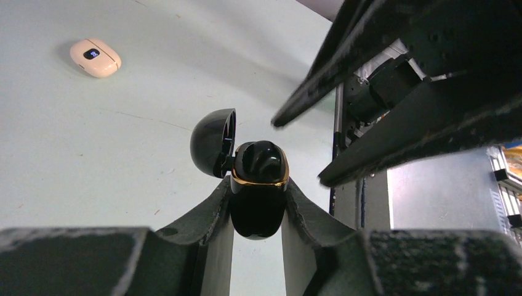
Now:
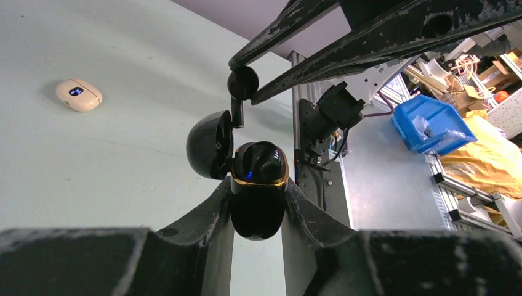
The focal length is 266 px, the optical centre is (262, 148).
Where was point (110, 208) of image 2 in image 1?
[124, 191]
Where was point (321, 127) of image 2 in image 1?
[368, 108]
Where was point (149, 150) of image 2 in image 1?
[170, 125]
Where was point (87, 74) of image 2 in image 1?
[106, 32]
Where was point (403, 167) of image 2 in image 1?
[458, 159]
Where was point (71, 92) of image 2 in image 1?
[86, 55]
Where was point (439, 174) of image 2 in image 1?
[502, 170]
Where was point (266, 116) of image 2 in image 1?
hidden
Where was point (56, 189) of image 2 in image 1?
[66, 166]
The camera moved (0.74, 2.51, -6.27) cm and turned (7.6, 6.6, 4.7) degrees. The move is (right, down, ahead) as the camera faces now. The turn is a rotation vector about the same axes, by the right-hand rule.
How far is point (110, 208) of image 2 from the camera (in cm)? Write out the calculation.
Match in image 1: (124, 191)
Lens distortion: small
With the camera's turn undone = (124, 191) rotated by (-7.6, -6.6, -4.7) degrees = (83, 247)
Parallax in y = 247 - 208 = 39 px
Pixels from centre = 247 - 148 = 99 px
Depth = (focal length * move down - pixels from centre * move ahead) / parallax = (266 * 2.51 - 99 * (-6.27)) / 39 = (667.66 - (-620.73)) / 39 = 1288.39 / 39 = 33.0 cm
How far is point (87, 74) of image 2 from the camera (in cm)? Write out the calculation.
Match in image 1: (106, 32)
Lens distortion: small
With the camera's turn undone = (106, 32) rotated by (-7.6, -6.6, -4.7) degrees = (62, 79)
Parallax in x = 62 - 87 = -25 px
Pixels from centre = 62 - 262 = -200 px
Depth = (focal length * move right - pixels from centre * move ahead) / parallax = (266 * 0.74 - (-200) * (-6.27)) / (-25) = (196.84 - 1254) / (-25) = -1057.16 / (-25) = 42.3 cm
